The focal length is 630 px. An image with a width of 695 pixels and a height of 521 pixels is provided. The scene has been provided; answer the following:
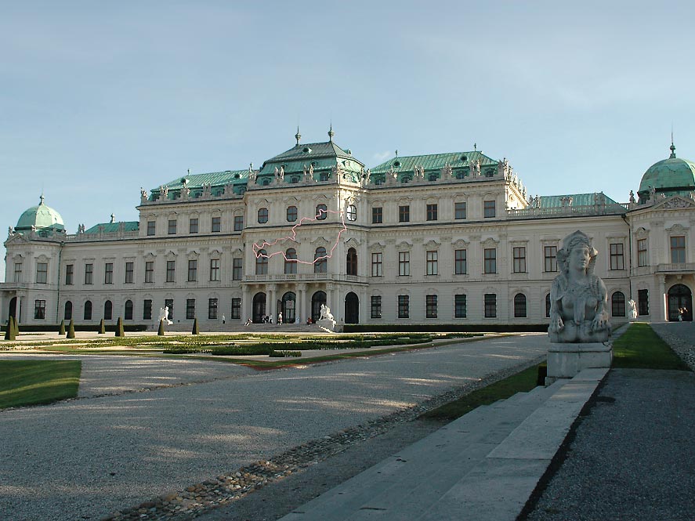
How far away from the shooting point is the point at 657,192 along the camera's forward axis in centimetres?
5353

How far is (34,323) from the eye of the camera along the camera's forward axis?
222 ft

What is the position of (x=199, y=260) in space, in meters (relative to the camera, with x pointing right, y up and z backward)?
(-15.78, 0.00, -67.04)

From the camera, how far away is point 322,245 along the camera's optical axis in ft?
196

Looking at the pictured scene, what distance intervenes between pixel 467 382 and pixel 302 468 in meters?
8.02

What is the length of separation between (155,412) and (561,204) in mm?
60120

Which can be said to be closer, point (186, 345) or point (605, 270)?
point (186, 345)

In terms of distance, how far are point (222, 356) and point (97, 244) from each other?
55215mm

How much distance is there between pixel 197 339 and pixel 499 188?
33452 millimetres

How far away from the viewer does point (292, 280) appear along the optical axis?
193ft

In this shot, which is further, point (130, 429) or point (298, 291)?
point (298, 291)

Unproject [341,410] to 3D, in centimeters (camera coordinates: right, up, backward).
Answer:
(-10, -243, -1026)

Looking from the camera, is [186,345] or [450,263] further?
[450,263]

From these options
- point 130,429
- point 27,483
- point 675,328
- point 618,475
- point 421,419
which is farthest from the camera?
point 675,328

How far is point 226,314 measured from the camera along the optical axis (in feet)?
213

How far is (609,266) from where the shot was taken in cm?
5487

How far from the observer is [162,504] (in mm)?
5618

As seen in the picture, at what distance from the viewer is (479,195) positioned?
58.3 meters

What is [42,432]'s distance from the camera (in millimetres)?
8213

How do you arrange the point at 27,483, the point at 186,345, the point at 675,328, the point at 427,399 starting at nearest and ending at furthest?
the point at 27,483 < the point at 427,399 < the point at 186,345 < the point at 675,328

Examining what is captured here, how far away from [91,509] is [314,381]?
27.3ft

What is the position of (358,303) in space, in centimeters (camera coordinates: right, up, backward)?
(105, -413, -6048)

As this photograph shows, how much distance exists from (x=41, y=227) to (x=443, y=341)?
194 ft
